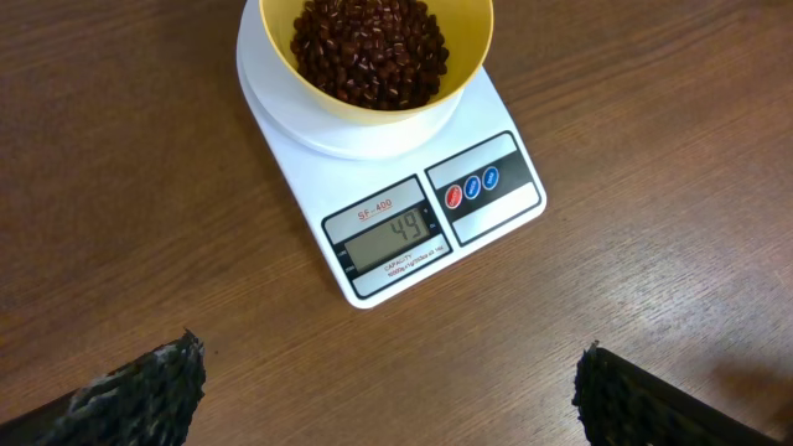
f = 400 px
Input: From the gripper camera's point of view, where exactly is the display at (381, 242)? Please answer with x, y, z in mm using the axes x right, y down, z forward.
Output: (-10, 12, 251)
